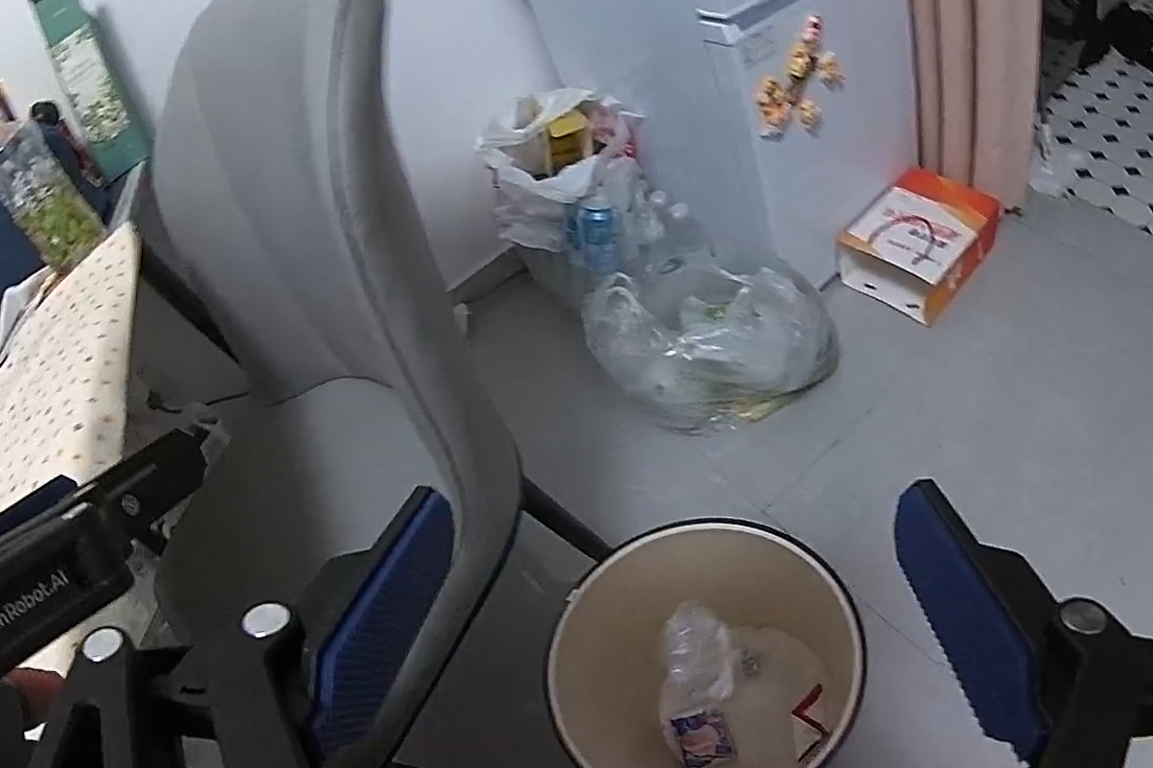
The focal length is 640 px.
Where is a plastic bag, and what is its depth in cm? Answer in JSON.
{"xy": [702, 344], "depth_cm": 93.6}
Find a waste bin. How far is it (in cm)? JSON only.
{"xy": [750, 575], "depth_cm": 53.9}
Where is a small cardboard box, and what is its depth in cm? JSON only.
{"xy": [912, 250], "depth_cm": 106.2}
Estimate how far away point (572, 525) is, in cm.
75.2
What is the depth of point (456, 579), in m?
0.50
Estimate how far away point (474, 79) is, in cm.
115.1
